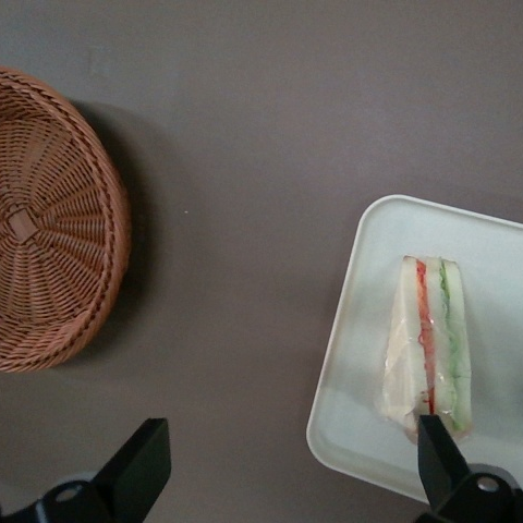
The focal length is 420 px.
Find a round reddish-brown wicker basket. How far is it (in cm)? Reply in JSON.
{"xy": [36, 218], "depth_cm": 43.9}
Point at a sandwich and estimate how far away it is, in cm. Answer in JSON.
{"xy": [428, 349], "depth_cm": 30.9}
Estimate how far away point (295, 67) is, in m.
0.377
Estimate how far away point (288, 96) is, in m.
0.382
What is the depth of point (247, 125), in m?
0.393
